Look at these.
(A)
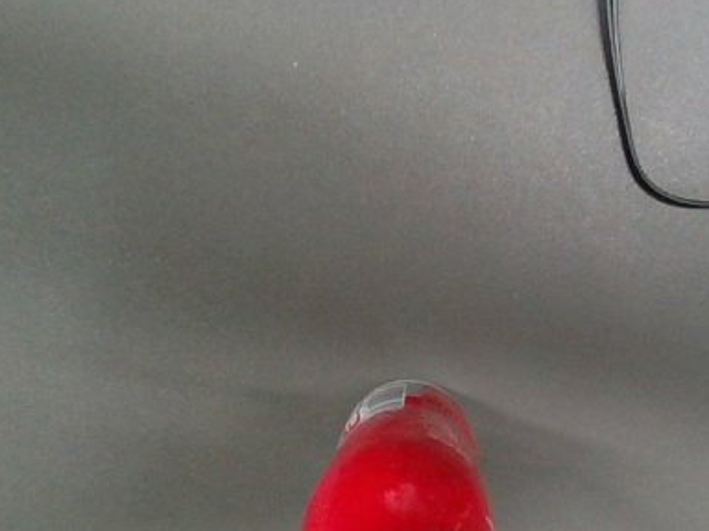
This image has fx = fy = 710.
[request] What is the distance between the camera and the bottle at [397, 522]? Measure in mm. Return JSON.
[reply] {"result_mm": 154}
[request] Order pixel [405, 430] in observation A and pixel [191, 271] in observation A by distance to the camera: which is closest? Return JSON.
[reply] {"result": "pixel [405, 430] in observation A"}
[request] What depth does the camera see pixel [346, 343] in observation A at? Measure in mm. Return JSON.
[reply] {"result_mm": 290}
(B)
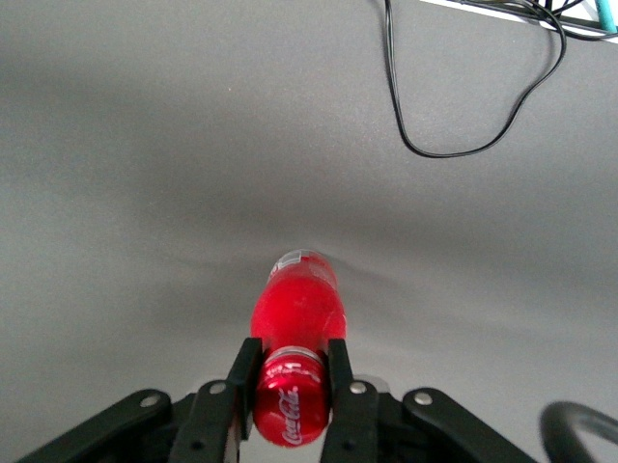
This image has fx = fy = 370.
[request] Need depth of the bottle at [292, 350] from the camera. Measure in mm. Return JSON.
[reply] {"result_mm": 129}
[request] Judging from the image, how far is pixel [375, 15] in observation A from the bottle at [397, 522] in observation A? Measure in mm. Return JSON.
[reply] {"result_mm": 205}
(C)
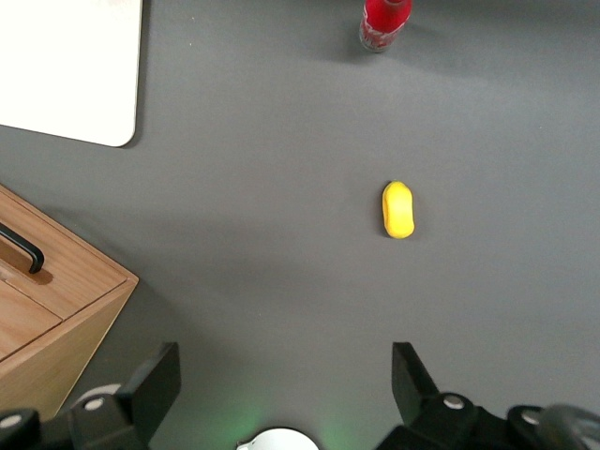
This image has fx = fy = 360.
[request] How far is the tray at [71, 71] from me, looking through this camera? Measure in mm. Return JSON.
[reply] {"result_mm": 546}
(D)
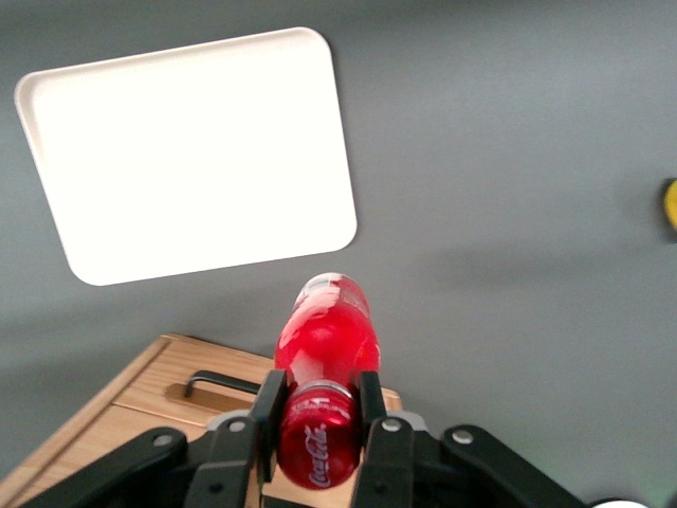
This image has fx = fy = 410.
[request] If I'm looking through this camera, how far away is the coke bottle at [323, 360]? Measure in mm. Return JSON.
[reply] {"result_mm": 152}
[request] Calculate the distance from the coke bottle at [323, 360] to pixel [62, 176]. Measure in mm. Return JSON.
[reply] {"result_mm": 507}
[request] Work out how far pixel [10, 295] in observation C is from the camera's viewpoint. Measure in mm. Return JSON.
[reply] {"result_mm": 447}
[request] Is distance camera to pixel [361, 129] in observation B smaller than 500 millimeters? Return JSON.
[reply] {"result": true}
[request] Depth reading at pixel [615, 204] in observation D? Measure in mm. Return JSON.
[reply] {"result_mm": 520}
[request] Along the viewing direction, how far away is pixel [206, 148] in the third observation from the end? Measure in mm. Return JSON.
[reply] {"result_mm": 286}
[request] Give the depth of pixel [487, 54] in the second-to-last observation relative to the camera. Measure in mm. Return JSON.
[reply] {"result_mm": 501}
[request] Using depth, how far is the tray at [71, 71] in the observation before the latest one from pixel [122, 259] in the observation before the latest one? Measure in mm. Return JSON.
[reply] {"result_mm": 305}
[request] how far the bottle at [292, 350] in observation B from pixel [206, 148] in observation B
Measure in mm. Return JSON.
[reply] {"result_mm": 204}
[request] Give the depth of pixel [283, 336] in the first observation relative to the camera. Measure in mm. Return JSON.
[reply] {"result_mm": 293}
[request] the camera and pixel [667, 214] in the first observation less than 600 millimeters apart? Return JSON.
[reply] {"result": true}
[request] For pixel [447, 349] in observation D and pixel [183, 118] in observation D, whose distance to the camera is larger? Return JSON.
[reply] {"result": "pixel [447, 349] in observation D"}
